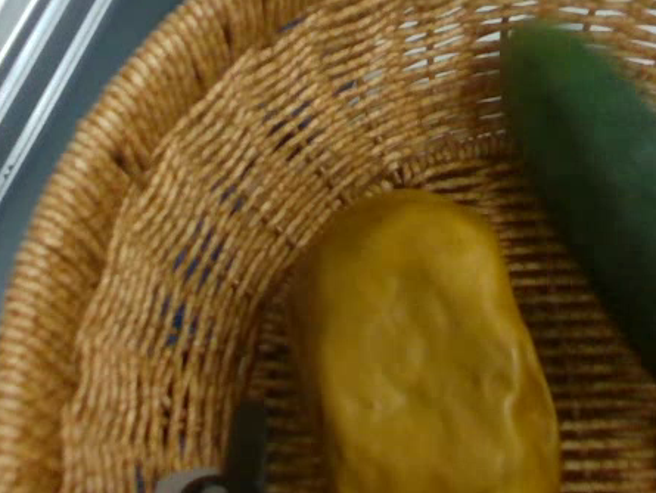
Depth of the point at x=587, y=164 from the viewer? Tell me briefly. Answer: 220 mm or so.
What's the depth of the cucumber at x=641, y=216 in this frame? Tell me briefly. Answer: Somewhere near 208 mm.
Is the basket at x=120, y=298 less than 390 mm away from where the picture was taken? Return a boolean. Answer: True
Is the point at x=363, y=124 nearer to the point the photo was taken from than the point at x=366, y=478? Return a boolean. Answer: False
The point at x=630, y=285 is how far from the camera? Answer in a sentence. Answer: The depth is 209 mm.
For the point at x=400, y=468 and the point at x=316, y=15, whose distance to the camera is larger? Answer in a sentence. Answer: That's the point at x=316, y=15.
